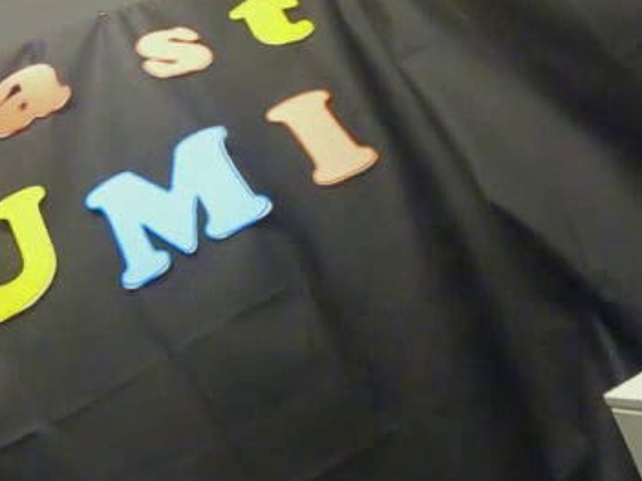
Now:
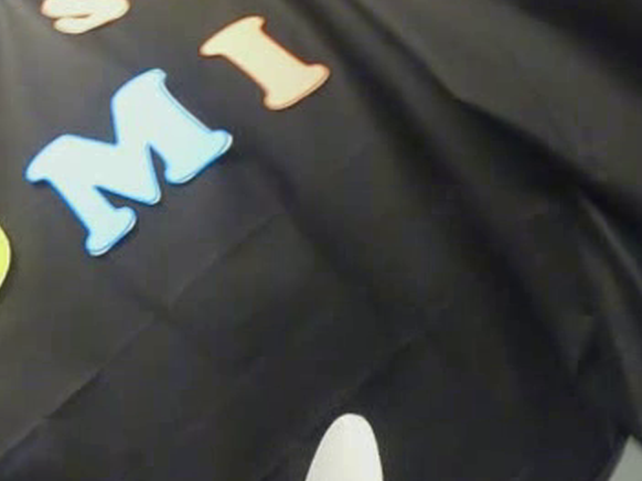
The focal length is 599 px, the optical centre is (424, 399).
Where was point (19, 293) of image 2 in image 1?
[54, 307]
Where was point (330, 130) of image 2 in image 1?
[365, 212]
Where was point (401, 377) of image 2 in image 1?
[381, 462]
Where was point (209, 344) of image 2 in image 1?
[208, 393]
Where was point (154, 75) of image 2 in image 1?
[217, 132]
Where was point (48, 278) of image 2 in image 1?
[82, 300]
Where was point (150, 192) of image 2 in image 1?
[189, 242]
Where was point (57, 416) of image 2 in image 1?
[54, 426]
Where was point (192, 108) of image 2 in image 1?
[243, 170]
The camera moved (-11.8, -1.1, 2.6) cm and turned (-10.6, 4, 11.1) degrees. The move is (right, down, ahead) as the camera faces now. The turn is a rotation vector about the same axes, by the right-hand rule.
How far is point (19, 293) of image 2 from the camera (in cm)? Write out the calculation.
Match in image 1: (54, 307)
Lens distortion: too large to triangulate
Estimated depth: about 90.5 cm
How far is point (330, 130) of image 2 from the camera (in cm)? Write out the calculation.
Match in image 1: (365, 212)
Lens distortion: too large to triangulate
Estimated depth: about 112.8 cm
